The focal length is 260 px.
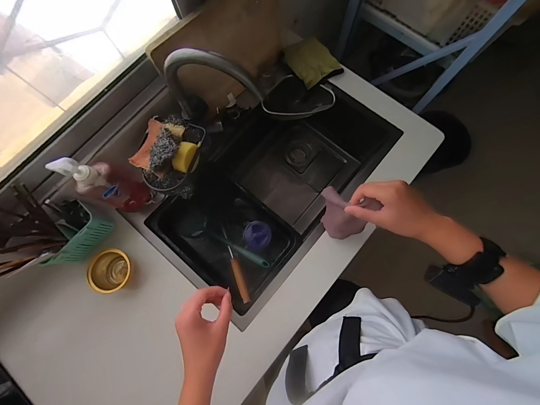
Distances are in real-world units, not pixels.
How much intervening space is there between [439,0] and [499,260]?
66.7 cm

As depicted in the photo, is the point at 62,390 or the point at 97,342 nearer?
the point at 62,390

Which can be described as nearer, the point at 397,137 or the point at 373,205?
the point at 373,205

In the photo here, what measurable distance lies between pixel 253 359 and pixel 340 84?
819 mm

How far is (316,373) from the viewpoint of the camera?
0.378m

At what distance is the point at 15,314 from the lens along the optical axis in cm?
64.2

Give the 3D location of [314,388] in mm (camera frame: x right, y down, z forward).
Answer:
(62, 262, 359)

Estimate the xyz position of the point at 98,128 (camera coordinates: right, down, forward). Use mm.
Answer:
(-358, -154, 533)

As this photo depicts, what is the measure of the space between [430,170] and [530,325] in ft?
4.132

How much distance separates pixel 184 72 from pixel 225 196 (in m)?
0.345

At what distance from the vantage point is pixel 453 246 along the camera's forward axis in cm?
35.9

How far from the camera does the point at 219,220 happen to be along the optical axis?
762 mm

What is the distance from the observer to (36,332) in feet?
2.131

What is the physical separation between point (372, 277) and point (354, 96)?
640mm

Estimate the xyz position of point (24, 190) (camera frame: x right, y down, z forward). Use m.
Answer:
(-0.453, -0.022, 0.471)

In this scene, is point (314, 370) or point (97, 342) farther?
point (97, 342)

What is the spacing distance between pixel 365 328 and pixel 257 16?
71.0 cm

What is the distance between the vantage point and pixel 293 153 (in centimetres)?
97.8

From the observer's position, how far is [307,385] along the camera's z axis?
14.56 inches

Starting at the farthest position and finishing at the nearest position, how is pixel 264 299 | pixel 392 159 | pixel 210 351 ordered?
pixel 392 159 → pixel 264 299 → pixel 210 351

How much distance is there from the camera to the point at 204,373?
0.336 m

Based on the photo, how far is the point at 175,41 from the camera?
0.511 meters

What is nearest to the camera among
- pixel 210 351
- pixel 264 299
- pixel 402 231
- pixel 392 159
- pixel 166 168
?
pixel 210 351
